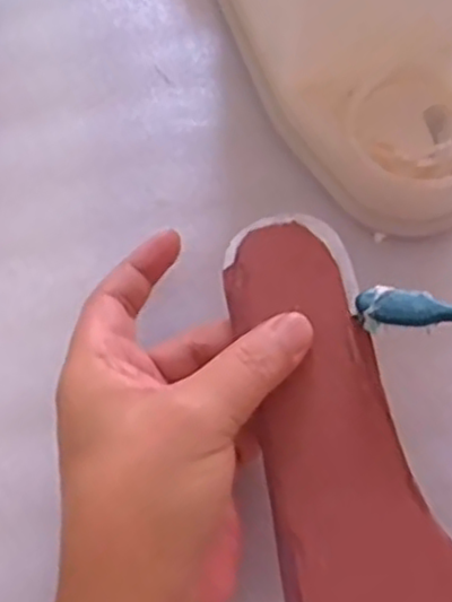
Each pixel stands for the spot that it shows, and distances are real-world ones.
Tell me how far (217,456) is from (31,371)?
0.136m

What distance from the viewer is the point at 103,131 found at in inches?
16.33

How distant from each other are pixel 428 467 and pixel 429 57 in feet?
0.628

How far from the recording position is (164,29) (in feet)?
1.455

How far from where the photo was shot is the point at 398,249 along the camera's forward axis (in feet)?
1.275

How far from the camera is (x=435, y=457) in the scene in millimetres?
347

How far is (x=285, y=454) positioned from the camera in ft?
1.006

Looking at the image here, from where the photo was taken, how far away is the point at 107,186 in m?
0.402

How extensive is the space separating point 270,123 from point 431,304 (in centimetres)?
16.0

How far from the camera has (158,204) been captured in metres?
0.397

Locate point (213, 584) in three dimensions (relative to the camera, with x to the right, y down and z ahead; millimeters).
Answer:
(-5, 98, 293)

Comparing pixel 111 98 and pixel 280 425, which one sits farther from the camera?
pixel 111 98

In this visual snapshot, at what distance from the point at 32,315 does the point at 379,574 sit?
0.642ft

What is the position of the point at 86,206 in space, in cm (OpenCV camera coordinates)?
(-7.1, -4.9, 40.0)

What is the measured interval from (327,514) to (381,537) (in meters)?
0.020

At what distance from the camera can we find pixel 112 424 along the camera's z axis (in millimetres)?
287

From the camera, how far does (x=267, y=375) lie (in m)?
0.294

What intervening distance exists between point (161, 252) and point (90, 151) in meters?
0.085

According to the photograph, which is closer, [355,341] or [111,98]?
[355,341]

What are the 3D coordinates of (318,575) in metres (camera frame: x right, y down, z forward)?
(0.033, 0.095, 0.294)
